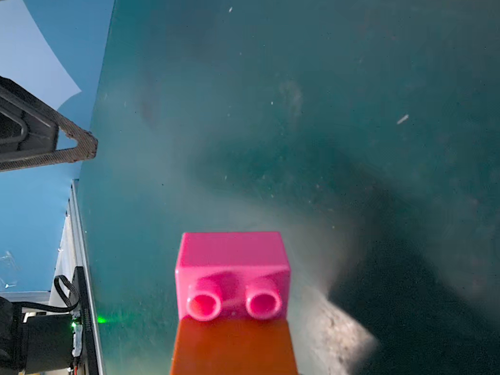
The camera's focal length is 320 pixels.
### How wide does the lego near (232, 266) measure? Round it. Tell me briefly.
The estimated width of the lego near (232, 266) is 3 cm.

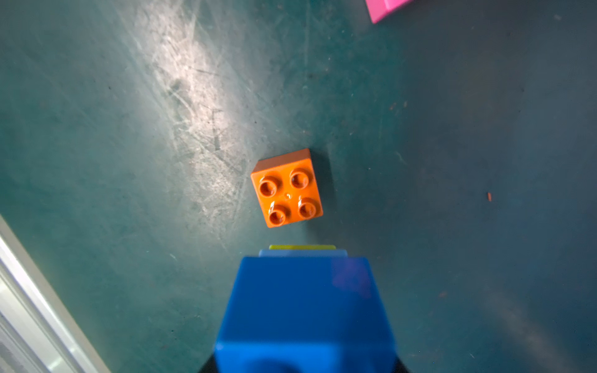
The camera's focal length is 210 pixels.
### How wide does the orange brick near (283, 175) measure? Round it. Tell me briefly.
The estimated width of the orange brick near (283, 175) is 3 cm.

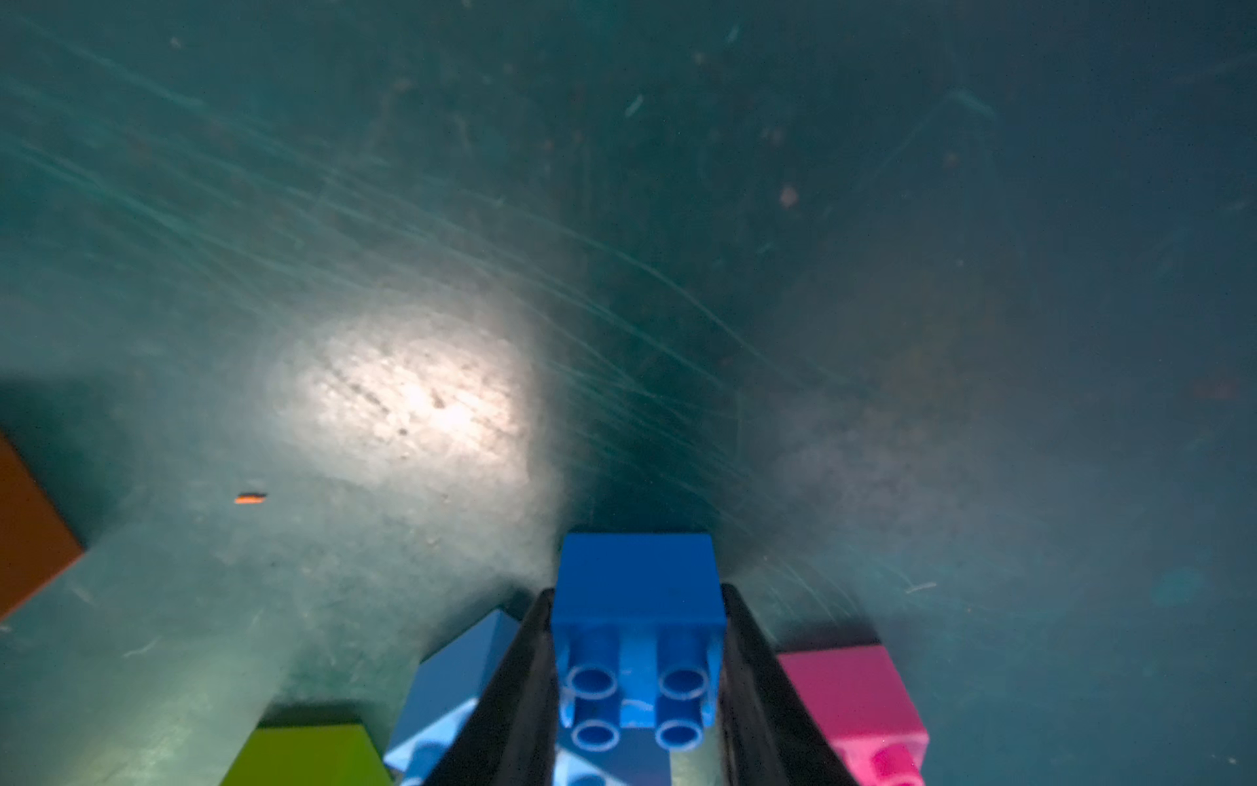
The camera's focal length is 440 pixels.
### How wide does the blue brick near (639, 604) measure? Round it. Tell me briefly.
The estimated width of the blue brick near (639, 604) is 3 cm.

